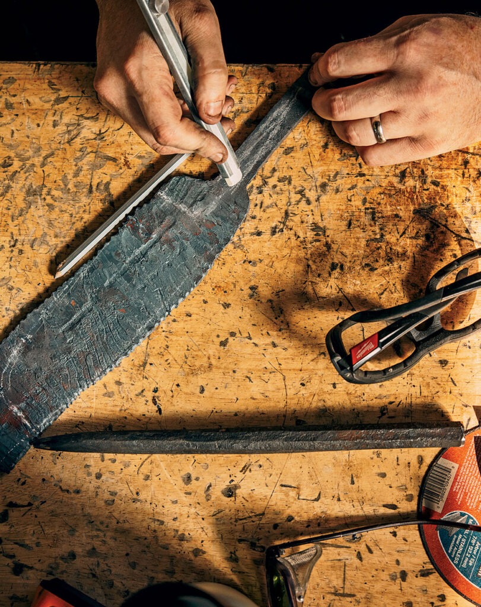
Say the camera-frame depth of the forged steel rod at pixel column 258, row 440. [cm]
40.7 centimeters.
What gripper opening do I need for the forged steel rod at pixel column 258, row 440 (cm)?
1.7 centimeters.
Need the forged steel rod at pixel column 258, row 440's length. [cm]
29.0 centimeters.
